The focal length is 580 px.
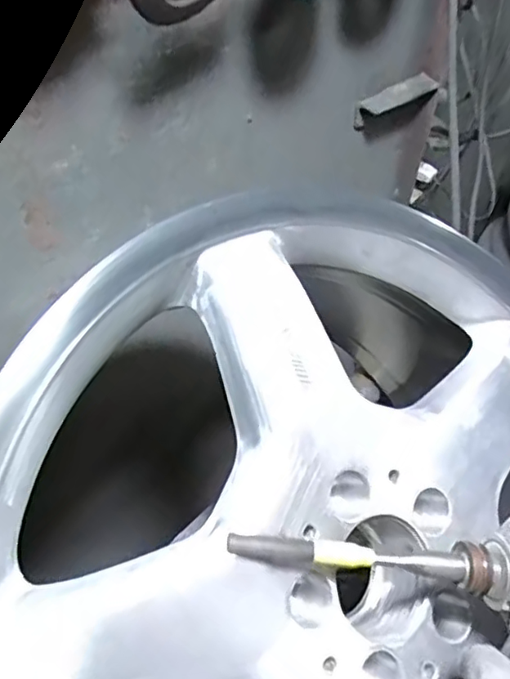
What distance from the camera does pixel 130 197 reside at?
1.828 ft

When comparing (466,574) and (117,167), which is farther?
(117,167)

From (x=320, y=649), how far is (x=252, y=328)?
19.3cm

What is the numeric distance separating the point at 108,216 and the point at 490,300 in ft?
1.152

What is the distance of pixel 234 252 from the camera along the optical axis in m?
0.377

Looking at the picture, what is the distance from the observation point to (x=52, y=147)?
1.560 feet

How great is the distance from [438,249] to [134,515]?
0.617 m

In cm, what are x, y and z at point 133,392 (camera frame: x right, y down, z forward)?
(-17.2, 7.5, 82.9)

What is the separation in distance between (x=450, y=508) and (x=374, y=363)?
9.90 inches

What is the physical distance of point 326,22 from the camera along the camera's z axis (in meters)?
0.571

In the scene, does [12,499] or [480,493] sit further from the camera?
[480,493]

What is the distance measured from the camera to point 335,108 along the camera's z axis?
669 millimetres

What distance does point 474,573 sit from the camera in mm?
339

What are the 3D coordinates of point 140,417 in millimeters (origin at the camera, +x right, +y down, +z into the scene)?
(-165, 113, 844)

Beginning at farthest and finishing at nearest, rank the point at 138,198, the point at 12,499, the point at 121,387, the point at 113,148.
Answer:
the point at 121,387, the point at 138,198, the point at 113,148, the point at 12,499

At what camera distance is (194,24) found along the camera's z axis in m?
0.489

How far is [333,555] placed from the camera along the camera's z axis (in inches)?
13.16

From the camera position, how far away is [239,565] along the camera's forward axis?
0.332 metres

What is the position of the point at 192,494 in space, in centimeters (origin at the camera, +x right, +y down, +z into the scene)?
(-9.4, 23.3, 88.3)

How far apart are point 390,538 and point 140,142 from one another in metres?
0.392

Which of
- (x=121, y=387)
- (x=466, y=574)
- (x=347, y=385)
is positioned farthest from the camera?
(x=121, y=387)

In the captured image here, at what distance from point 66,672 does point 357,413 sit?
0.222m

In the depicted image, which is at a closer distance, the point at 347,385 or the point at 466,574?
the point at 466,574
